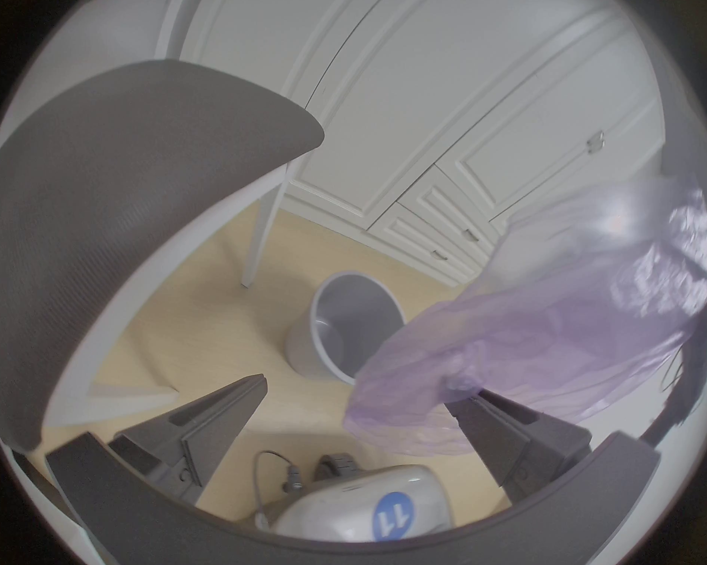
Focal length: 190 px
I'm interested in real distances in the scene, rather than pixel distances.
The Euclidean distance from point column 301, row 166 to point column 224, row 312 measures 0.479m.
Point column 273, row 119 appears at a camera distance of 0.141m.
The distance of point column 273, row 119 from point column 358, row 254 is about 0.687m.
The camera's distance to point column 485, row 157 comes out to 0.481m.
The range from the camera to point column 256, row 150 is 0.113m.
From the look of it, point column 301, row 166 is 0.535m from the camera.
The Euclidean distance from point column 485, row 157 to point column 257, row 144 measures 0.688m.
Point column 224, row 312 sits 0.427m from the camera.
